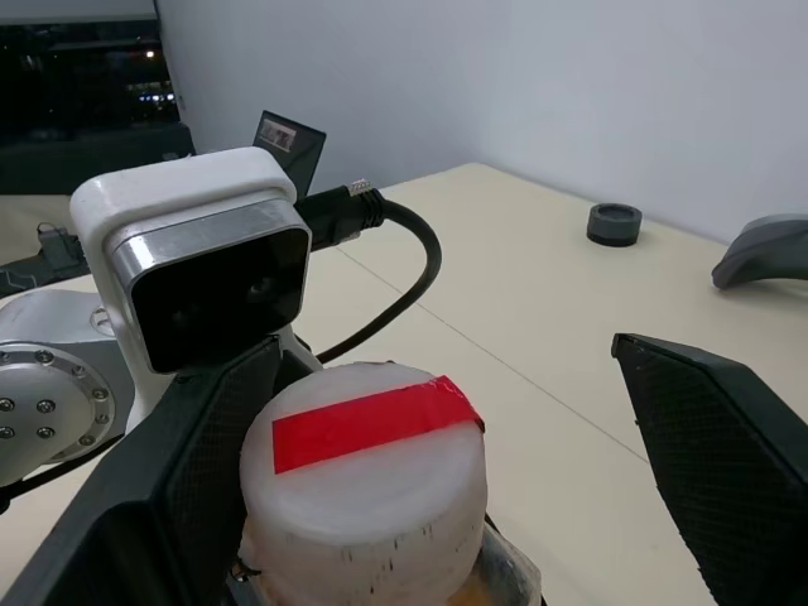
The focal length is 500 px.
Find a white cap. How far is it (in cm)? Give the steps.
Location: (366, 467)
Endpoints: (241, 484), (486, 484)
Size in pixels = 486 - 241 = 245 px
True size: about 3.9 cm
Depth = focal length * true size / size in pixels = 500 * 3.9 / 245 = 8.0 cm
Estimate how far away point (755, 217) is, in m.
0.564
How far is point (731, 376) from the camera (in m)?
0.073
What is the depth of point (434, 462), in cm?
7.9
